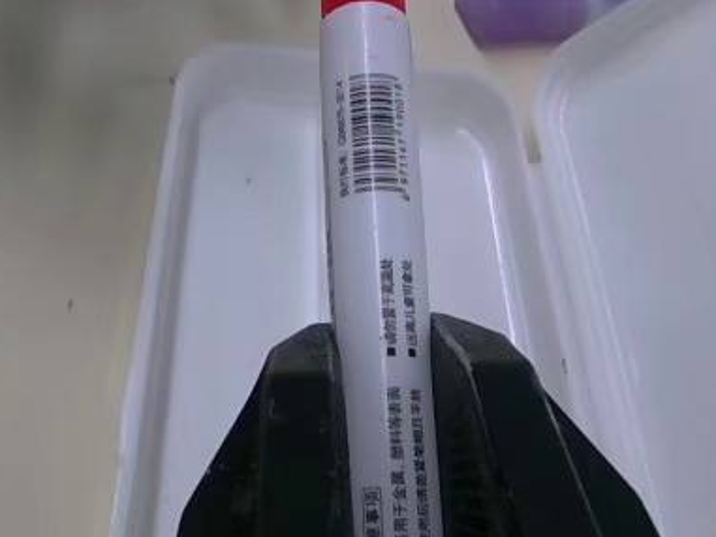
Measured from the camera, the point at 220,166 is 18 cm away.
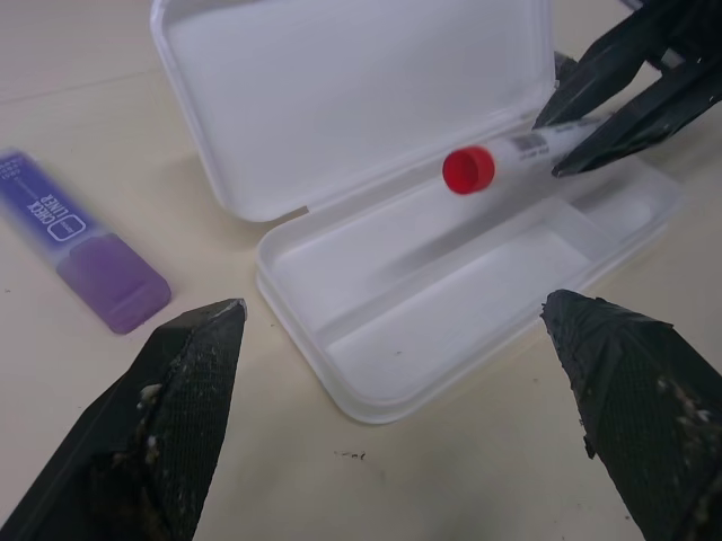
Measured from the camera, the point at 602,448 is 8 cm away.
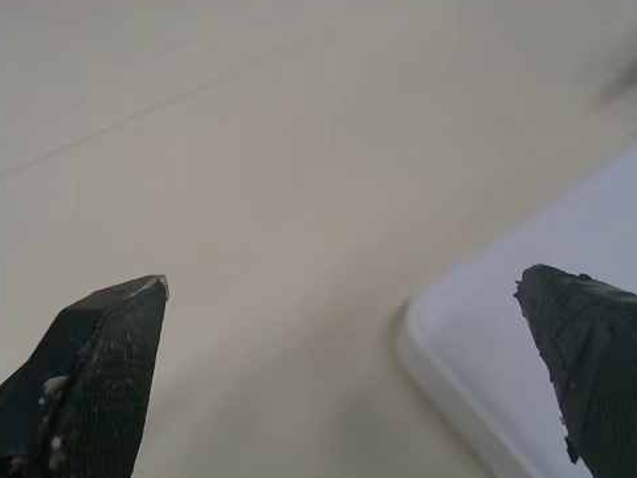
Measured from the camera, the point at 401,448 is 17 cm away.
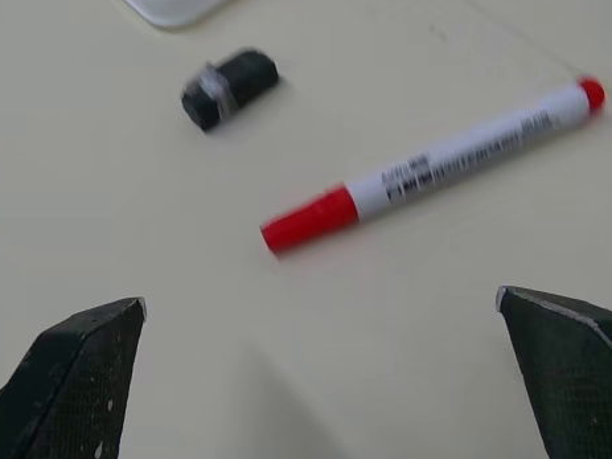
Measured from the camera, the point at 312,236 is 18 cm away.
